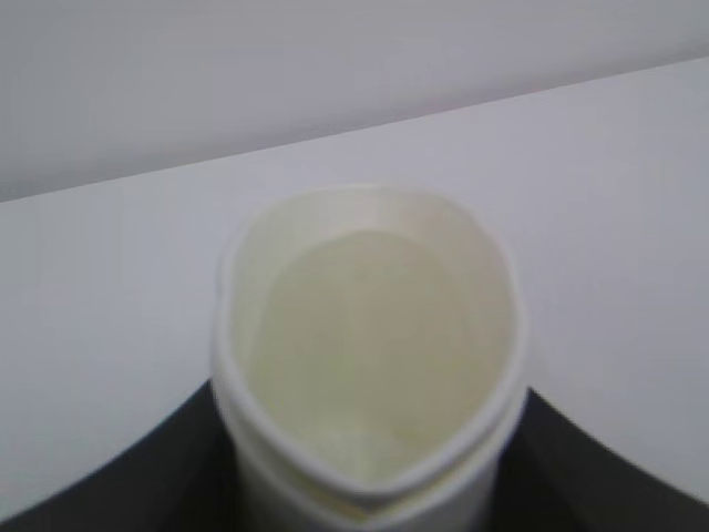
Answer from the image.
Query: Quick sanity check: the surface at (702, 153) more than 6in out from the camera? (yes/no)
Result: Yes.
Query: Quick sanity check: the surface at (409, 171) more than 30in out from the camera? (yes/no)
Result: No.
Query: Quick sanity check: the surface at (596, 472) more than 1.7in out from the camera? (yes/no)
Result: Yes.
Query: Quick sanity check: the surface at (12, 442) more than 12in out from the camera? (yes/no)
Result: No.
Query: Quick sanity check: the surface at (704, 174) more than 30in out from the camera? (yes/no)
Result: No.
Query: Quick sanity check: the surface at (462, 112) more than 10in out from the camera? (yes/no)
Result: Yes.
